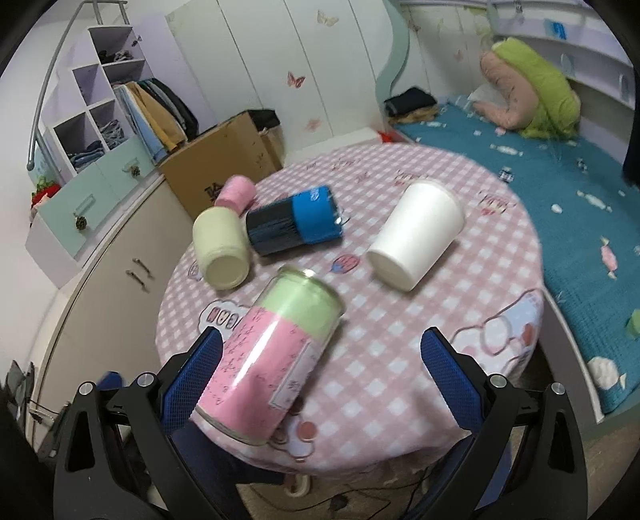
From the camera's viewpoint, is the cardboard box at column 223, row 160 closer in than the pink container at column 235, row 192? Answer yes or no.
No
If you stretched a string from the cream jar at column 221, row 248 straight to the spot at column 503, row 185, how long would it be (centimeters)? Roughly is fine.
39 centimeters
Check which of the round table at column 393, row 360 and the spot at column 116, row 235 is farther from the camera.
The spot at column 116, row 235
I'd like the distance from the camera to the white paper cup at column 416, row 236. Report lengths in centimeters. Roughly is fine.
20 centimeters
How far is the blue-and-black can at column 293, row 226 from where the picture was taken (centimeters)? Roughly is fine.
28 centimeters
Along the viewing direction, how far away is the pink-and-green cup at column 271, row 356 (centimeters)? Roughly is fine.
15 centimeters
Work out which of the spot at column 292, row 134 and the cream jar at column 221, row 248 is closer to the camera.
The cream jar at column 221, row 248
